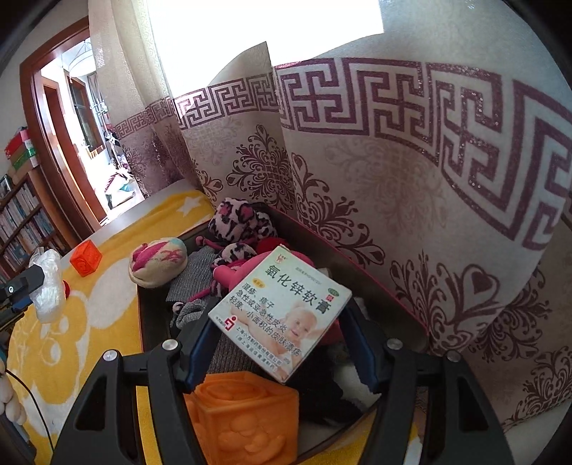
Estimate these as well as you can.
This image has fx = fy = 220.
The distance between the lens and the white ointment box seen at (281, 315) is 8.9 centimetres.
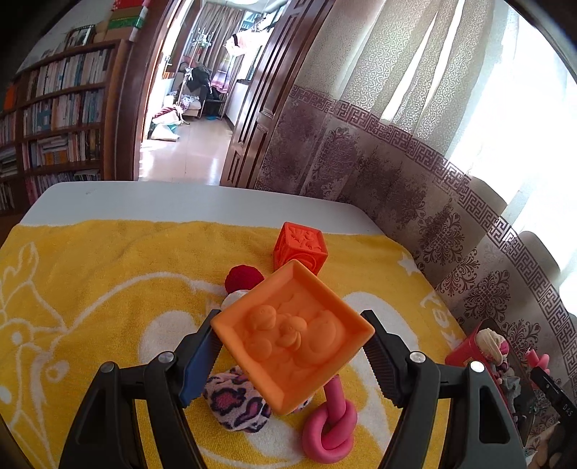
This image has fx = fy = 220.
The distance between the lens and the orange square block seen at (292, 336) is 8.3 centimetres.
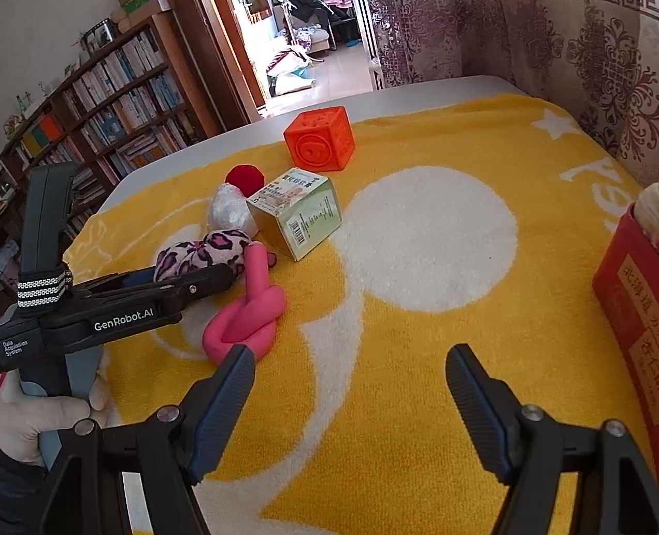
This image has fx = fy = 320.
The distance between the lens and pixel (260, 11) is 283.6 centimetres.
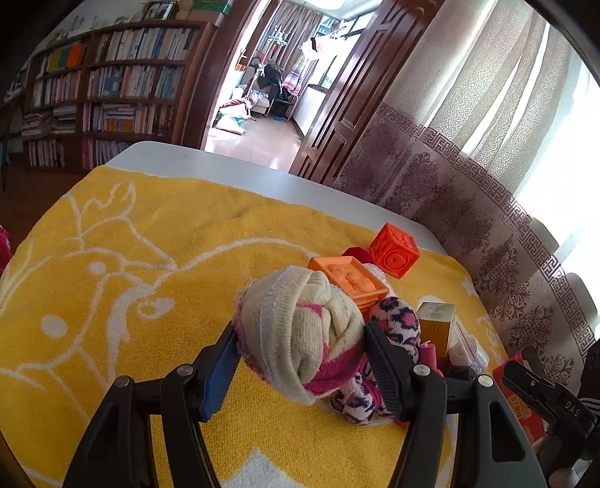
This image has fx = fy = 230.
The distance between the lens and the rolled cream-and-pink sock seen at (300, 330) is 8.7 centimetres.
